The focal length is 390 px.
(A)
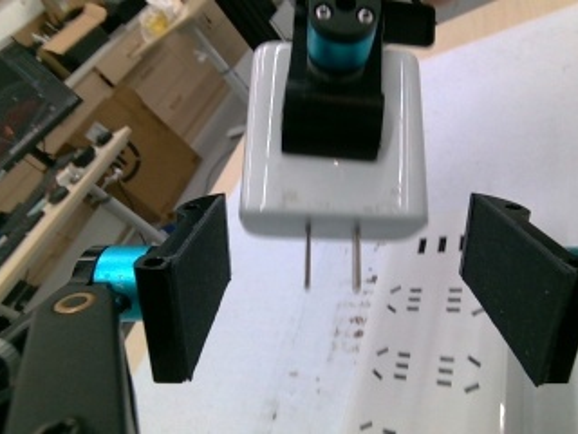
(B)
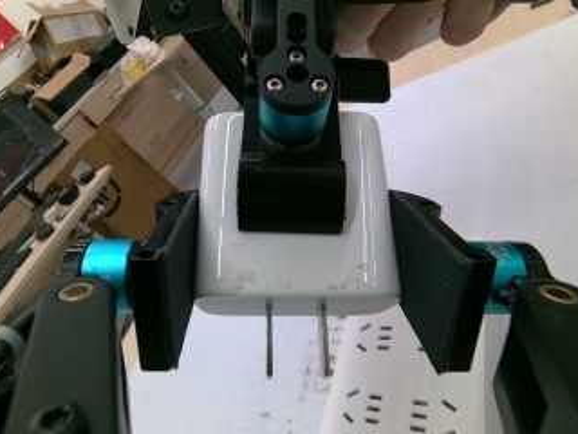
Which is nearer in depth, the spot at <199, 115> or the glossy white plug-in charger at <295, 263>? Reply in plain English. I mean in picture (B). The glossy white plug-in charger at <295, 263>.
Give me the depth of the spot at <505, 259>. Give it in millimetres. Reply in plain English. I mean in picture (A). Looks like 87 millimeters.
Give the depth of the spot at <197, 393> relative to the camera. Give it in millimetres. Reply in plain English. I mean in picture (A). Around 349 millimeters.
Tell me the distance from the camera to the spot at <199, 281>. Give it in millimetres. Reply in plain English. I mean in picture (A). Depth: 86 millimeters.
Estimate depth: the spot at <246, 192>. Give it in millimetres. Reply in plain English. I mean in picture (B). Approximately 91 millimeters.
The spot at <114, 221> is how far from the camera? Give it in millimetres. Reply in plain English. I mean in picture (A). The spot at <114, 221> sits about 2093 millimeters away.
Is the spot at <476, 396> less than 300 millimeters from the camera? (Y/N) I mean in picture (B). Y
